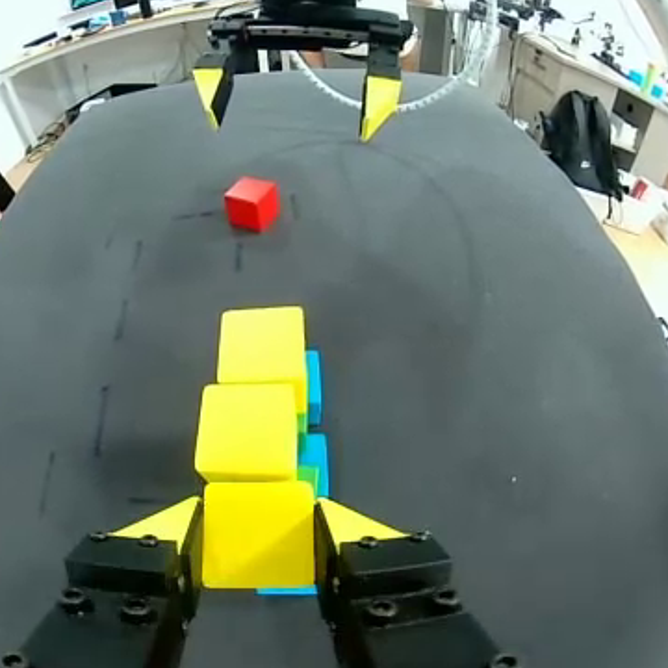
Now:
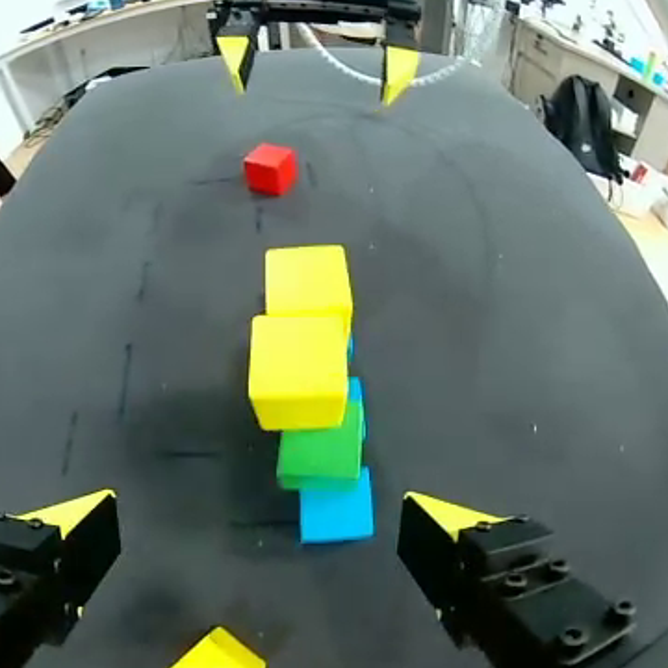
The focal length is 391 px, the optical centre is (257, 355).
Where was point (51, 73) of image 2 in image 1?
[53, 88]
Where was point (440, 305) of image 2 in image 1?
[420, 347]
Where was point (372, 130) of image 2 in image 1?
[360, 157]
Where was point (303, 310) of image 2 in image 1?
[253, 379]
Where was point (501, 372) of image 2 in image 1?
[482, 417]
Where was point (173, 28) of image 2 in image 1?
[174, 45]
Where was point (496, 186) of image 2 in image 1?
[486, 215]
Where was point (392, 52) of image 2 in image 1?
[372, 83]
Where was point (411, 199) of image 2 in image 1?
[395, 232]
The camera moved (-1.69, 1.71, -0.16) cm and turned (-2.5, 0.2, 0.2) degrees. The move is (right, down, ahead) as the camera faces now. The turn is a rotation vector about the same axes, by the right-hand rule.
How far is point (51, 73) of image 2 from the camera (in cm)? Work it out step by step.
Same point in image 1: (53, 88)
Lens distortion: too large to triangulate
Estimated depth ≈ 215.2 cm
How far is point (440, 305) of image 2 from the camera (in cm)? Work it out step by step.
Same point in image 1: (420, 347)
Lens distortion: too large to triangulate
Estimated depth ≈ 23.1 cm
